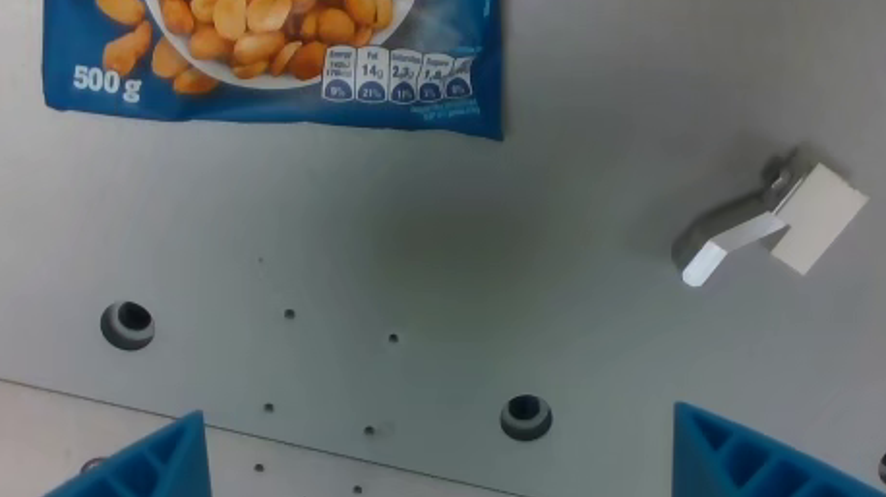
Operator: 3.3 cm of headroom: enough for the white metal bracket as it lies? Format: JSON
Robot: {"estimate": true}
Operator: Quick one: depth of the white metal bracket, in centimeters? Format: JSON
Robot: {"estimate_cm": 35.6}
